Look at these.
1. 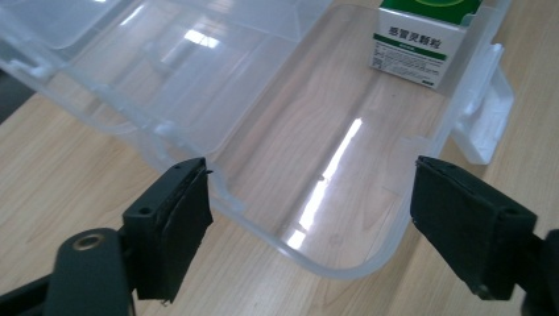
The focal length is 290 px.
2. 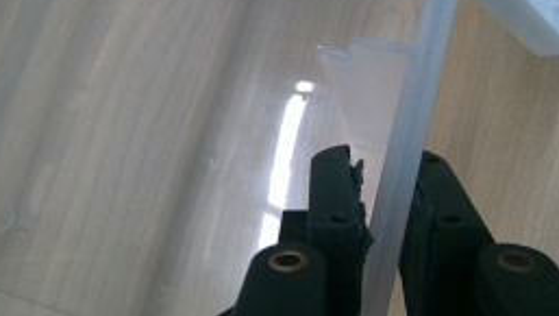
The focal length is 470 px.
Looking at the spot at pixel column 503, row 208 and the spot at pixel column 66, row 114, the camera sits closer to the spot at pixel column 503, row 208.
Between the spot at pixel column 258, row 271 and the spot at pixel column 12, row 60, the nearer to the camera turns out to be the spot at pixel column 258, row 271.
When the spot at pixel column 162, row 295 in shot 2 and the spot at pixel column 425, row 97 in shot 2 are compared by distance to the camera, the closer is the spot at pixel column 425, row 97 in shot 2.
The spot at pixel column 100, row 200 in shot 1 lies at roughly 31.1 cm from the camera.
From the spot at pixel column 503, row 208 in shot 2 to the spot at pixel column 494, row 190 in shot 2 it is 0.7 cm.
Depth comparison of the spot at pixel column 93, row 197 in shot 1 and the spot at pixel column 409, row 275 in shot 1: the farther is the spot at pixel column 93, row 197 in shot 1.
